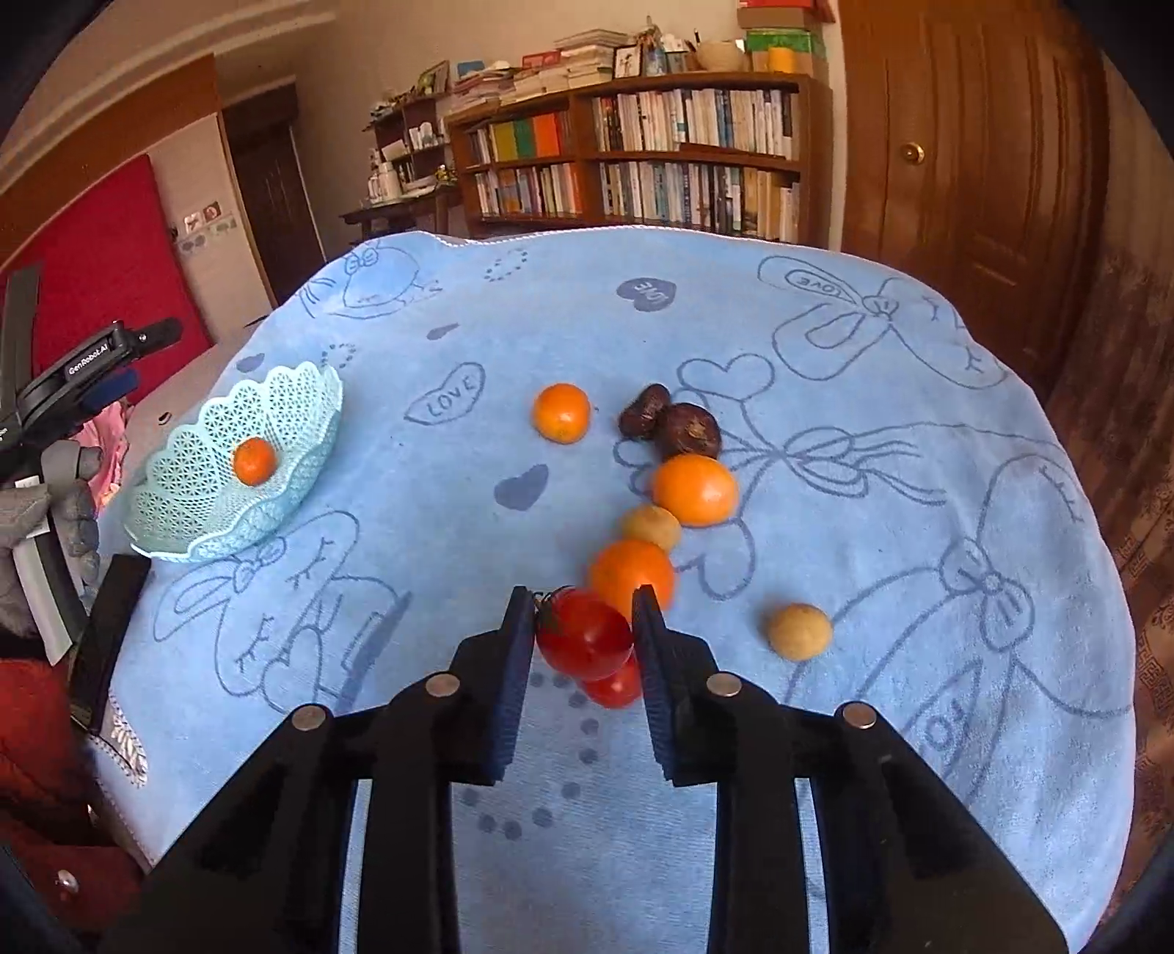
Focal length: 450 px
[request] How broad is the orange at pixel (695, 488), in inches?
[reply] 1.8 inches
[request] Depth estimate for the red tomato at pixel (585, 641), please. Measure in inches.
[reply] 4.3 inches
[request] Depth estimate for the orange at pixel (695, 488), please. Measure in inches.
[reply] 8.7 inches
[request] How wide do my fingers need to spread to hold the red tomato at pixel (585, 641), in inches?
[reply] 1.1 inches
